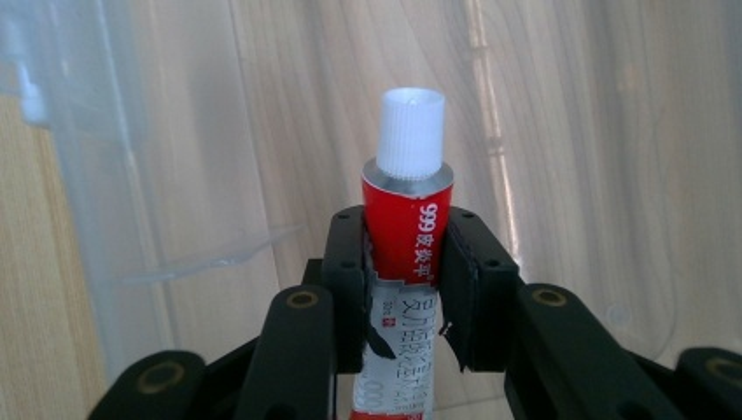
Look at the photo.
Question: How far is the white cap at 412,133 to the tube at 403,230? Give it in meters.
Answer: 0.022 m

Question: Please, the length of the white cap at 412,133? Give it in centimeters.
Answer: 2.0 cm

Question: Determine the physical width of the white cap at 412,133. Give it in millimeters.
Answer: 14 mm

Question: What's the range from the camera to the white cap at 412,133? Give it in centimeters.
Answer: 8.2 cm

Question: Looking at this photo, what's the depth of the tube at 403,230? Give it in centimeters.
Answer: 8.7 cm

